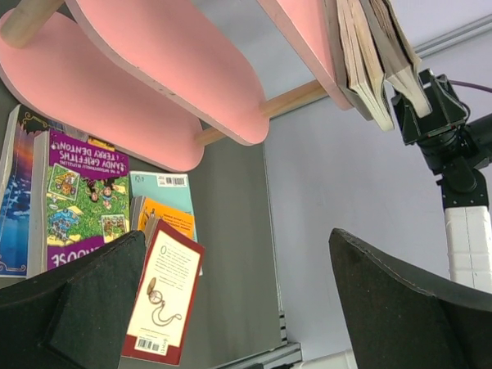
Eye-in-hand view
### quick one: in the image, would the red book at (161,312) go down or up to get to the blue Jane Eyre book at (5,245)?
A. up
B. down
A

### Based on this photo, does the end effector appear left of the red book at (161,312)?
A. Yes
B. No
B

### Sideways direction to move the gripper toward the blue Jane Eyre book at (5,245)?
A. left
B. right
A

